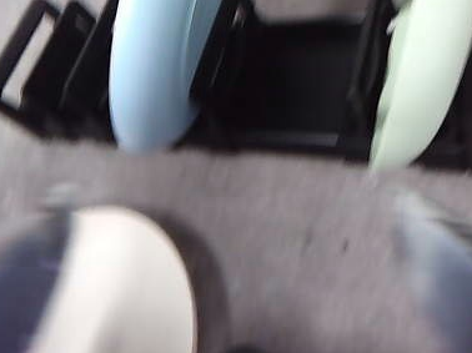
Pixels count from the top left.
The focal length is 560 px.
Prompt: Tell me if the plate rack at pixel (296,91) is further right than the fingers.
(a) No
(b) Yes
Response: (b) Yes

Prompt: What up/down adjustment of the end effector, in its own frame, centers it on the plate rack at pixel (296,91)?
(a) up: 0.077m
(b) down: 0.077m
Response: (b) down: 0.077m

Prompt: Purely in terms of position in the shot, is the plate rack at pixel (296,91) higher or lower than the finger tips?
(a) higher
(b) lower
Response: (a) higher

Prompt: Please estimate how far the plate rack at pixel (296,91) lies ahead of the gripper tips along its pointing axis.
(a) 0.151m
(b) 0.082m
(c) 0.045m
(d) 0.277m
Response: (d) 0.277m

